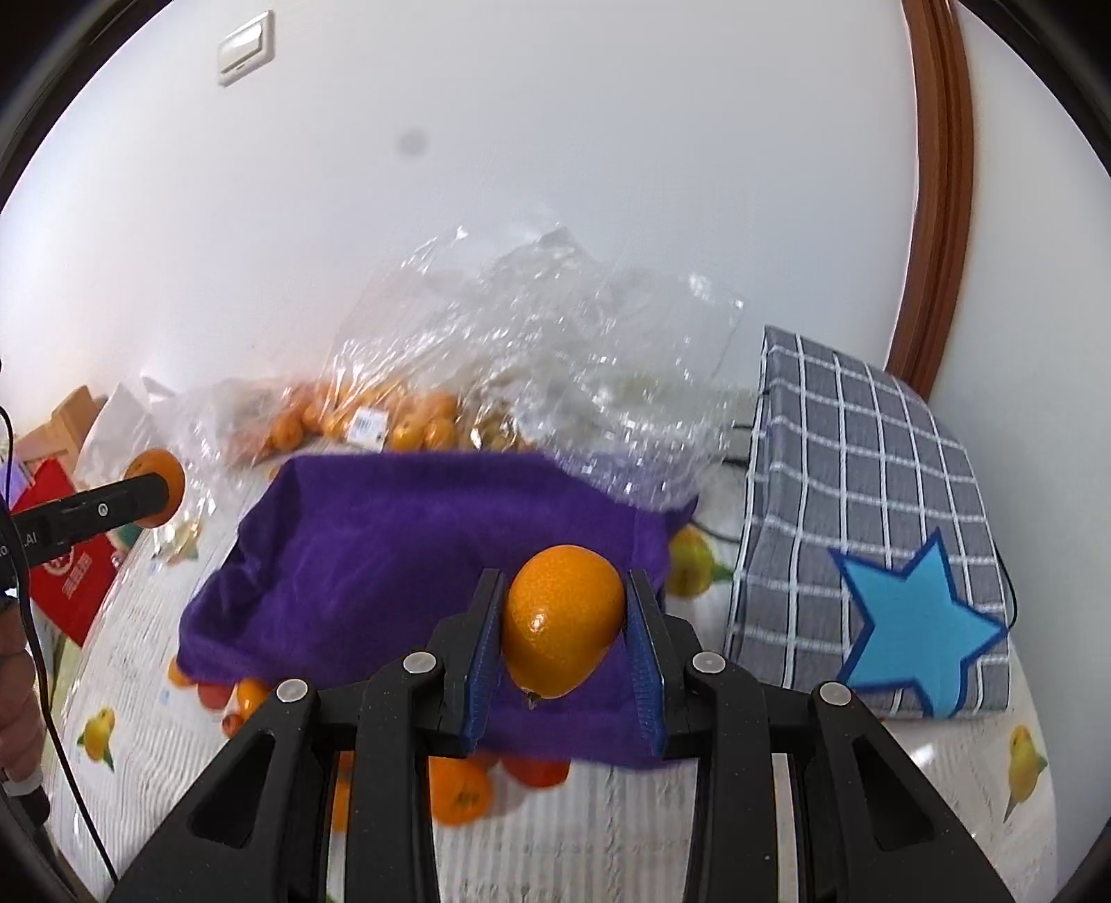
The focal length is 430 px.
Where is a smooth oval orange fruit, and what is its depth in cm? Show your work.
Position in the image: (564, 603)
Endpoints: (507, 593), (605, 654)
Size in the image = √((605 - 507)² + (654 - 593)²) = 115 px
Real size ≈ 2.9 cm
Distance from the camera = focal length · real size / size in the image = 430 · 2.9 / 115 = 10.8 cm
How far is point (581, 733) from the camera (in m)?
0.179
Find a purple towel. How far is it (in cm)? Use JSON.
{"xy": [345, 565], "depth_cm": 29.4}
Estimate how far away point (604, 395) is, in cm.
34.1
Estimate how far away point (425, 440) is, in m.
0.393
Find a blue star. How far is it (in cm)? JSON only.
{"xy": [896, 656], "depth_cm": 18.8}
